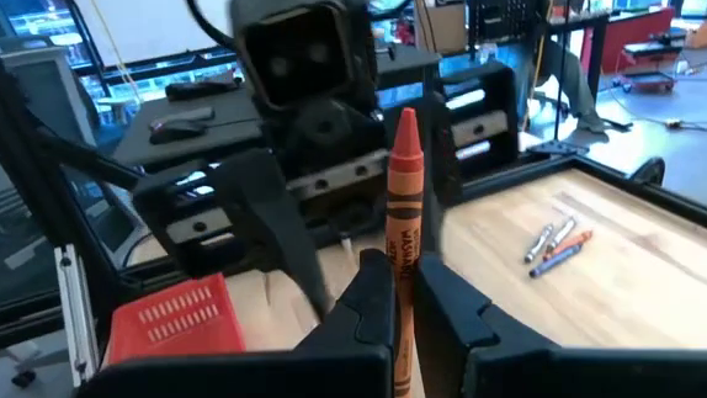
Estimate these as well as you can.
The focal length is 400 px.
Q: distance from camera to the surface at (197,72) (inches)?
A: 115.9 in
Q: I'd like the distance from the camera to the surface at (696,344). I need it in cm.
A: 34.6 cm
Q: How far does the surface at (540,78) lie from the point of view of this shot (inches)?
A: 106.8 in
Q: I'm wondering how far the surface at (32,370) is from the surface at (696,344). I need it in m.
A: 2.063 m
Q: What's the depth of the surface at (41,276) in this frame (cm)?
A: 105.8 cm
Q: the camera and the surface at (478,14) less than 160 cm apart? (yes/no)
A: no
